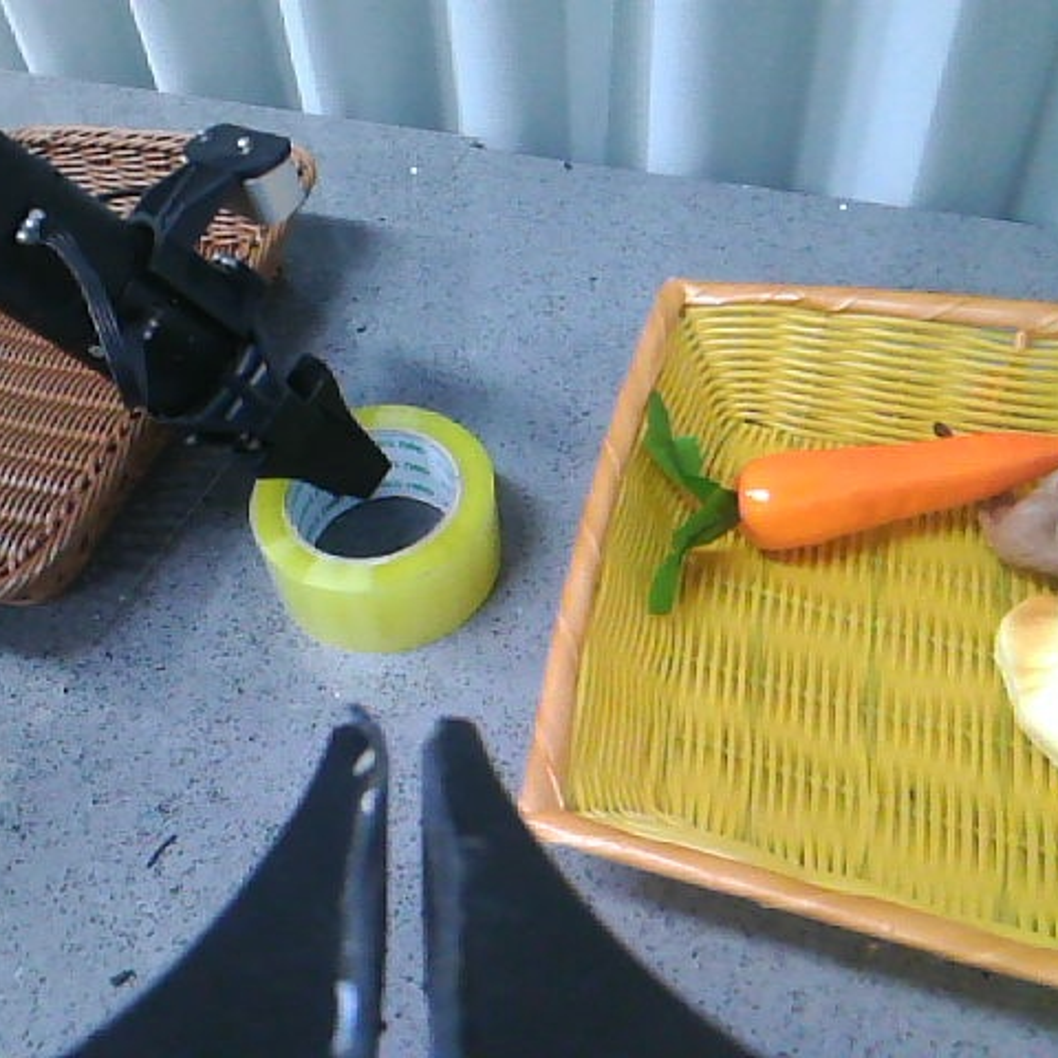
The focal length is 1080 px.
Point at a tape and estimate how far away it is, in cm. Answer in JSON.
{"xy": [397, 600], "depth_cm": 45.6}
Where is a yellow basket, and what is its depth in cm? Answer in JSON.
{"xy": [801, 743], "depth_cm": 41.2}
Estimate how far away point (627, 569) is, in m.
0.43
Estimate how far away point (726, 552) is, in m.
0.47
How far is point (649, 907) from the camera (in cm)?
39.0
